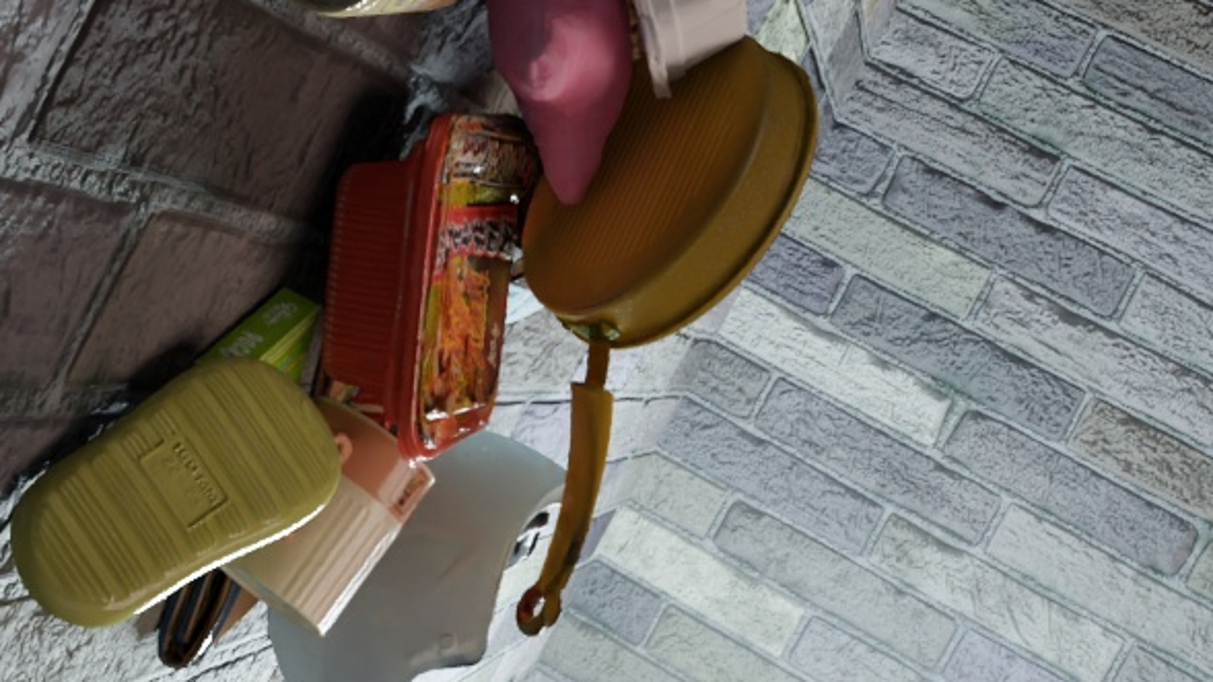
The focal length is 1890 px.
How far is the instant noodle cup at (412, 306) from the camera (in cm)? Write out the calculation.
Edges: (479, 113), (414, 460)
Actual size ~ 19.5 cm
Size in pixels = sqrt((479 - 414)**2 + (460 - 113)**2) = 353 px
Depth = focal length * actual size / size in pixels = 1890 * 19.5 / 353 = 104.4 cm
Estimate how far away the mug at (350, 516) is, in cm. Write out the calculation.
Edges: (380, 426), (276, 611)
Actual size ~ 11.5 cm
Size in pixels = sqrt((380 - 276)**2 + (611 - 426)**2) = 212 px
Depth = focal length * actual size / size in pixels = 1890 * 11.5 / 212 = 102.5 cm
